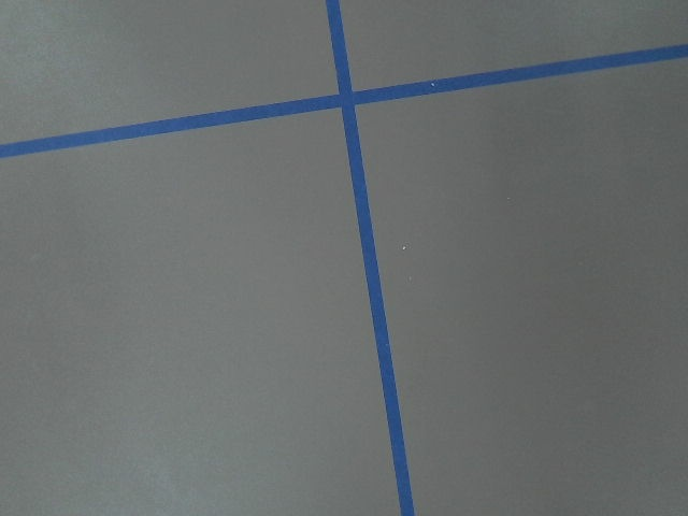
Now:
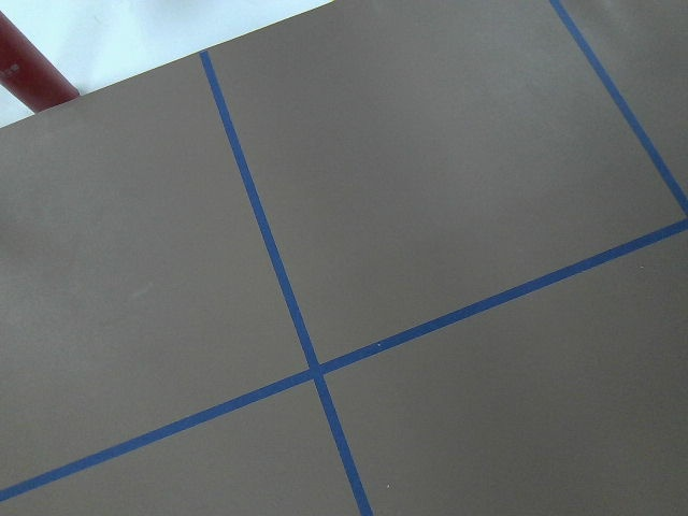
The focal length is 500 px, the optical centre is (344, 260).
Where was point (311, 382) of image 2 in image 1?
[338, 109]
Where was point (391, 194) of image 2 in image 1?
out of view
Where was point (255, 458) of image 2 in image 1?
[253, 183]
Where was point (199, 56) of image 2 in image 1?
out of view
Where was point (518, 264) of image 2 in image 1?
[631, 24]
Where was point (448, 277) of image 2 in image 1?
[540, 19]
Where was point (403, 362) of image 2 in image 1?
[456, 112]
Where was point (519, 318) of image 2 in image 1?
[610, 92]
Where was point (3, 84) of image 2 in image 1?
out of view
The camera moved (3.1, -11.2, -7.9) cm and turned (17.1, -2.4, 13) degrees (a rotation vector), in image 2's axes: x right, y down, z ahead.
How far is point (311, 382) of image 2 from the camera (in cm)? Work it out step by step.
In image 1: (338, 109)
Lens distortion: small
Without the rotation = (338, 109) rotated by (-17.1, 2.4, -13) degrees = (343, 264)
Shift in y = 264 − 382 = -118 px
Pixels from centre = 264 − 260 = 4 px
Depth = (focal length × move down − pixels from centre × move ahead) / shift = (500 × (-11.2) − 4 × (-7.9)) / (-118) = (-5600 − (-31.6)) / (-118) = -5568.4 / (-118) = 47.2 cm
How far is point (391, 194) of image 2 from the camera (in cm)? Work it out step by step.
In image 1: out of view, so can't triangulate
Depth by eye ≈ 52.3 cm
